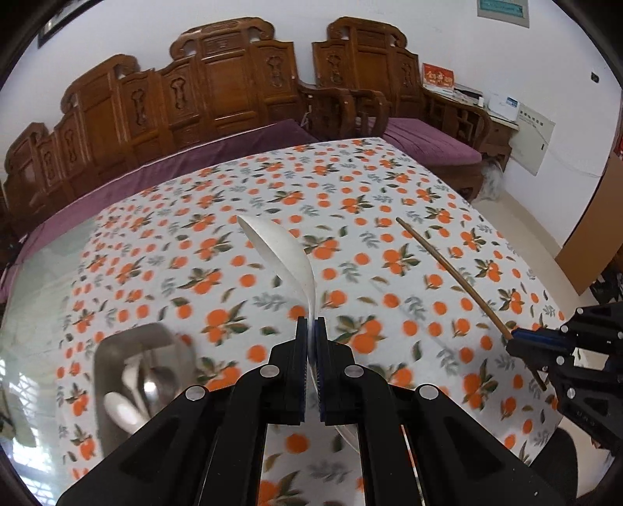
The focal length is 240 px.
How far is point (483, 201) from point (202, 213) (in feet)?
5.504

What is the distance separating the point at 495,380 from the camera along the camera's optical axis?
20.1 cm

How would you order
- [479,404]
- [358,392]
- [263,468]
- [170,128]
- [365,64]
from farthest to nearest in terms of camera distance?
[365,64], [170,128], [479,404], [263,468], [358,392]

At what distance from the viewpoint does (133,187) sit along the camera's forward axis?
762 millimetres

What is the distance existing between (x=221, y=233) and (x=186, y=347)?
0.653ft

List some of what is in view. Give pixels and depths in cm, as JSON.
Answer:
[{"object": "metal utensil holder", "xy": [140, 374], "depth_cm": 20.7}, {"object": "white ceramic spoon", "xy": [281, 257], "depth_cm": 11.5}]

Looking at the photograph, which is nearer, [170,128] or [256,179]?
[256,179]

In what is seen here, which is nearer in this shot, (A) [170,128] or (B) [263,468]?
(B) [263,468]

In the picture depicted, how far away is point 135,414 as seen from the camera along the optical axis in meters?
0.169

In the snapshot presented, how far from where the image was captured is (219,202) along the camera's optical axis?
0.428 m

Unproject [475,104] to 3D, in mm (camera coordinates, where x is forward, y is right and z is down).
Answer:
(1059, 1121, -1096)

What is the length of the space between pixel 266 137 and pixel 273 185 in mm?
624

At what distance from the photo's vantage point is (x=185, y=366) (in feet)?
0.751

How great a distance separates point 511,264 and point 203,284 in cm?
50.6

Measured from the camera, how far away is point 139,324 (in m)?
0.262

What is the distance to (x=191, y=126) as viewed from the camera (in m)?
0.918

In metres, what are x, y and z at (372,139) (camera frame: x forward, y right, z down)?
(0.629, 0.183, -0.372)

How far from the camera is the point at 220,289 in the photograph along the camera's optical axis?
0.300m
